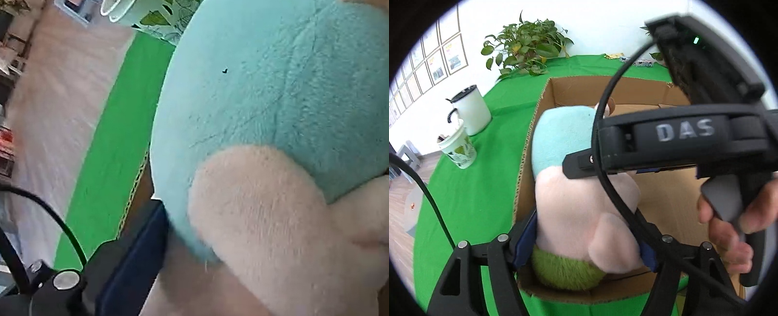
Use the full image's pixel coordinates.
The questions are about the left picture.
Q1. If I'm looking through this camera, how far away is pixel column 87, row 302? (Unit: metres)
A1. 0.076 metres.

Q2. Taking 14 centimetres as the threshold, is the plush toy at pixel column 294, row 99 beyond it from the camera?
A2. No.

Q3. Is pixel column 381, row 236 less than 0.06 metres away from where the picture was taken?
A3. No.

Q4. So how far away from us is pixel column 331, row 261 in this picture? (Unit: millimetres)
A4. 80 millimetres.

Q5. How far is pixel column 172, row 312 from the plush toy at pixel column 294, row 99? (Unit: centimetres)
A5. 6.8 centimetres.

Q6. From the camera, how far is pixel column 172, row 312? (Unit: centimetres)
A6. 10.1 centimetres.

